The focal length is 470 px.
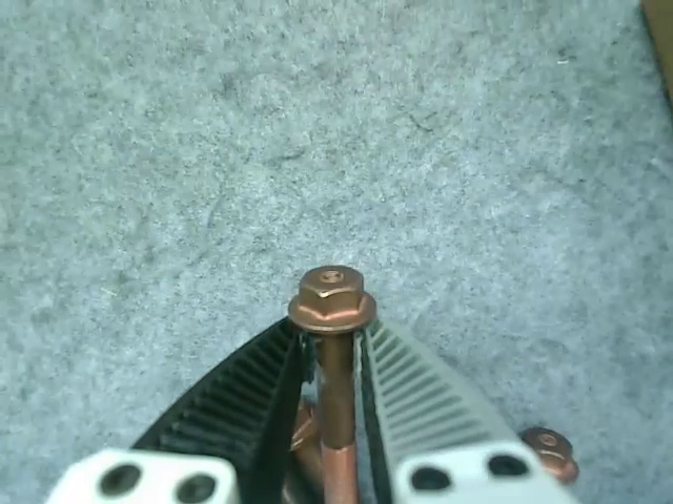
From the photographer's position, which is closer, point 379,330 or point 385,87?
point 379,330

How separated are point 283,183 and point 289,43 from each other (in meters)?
0.044

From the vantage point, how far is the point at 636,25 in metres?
0.142

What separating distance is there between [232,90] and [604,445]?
6.69 inches

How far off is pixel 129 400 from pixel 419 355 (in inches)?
4.49

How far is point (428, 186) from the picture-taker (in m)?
0.152

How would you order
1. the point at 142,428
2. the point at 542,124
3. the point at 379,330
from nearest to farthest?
the point at 379,330, the point at 542,124, the point at 142,428

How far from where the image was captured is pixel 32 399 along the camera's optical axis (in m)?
0.171

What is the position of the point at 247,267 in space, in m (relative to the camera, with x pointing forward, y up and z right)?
(0.160, -0.005, -0.030)

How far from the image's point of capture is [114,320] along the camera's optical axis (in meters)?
0.165

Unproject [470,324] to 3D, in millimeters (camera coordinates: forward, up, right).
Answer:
(157, -24, 44)

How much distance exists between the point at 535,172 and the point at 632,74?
0.040 m

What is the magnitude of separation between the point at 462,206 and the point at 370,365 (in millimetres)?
69

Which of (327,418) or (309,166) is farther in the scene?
(309,166)

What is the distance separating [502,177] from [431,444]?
9.6 centimetres

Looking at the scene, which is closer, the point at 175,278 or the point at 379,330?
the point at 379,330

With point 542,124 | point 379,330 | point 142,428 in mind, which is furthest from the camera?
point 142,428

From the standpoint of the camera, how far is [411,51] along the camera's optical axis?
0.484 ft

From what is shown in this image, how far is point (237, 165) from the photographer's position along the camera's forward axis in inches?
6.13

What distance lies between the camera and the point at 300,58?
0.493 feet

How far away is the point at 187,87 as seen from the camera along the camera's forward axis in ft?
0.505

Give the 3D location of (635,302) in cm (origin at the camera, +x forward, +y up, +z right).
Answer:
(15.2, -1.7, 9.6)

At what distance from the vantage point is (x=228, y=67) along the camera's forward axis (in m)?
0.152
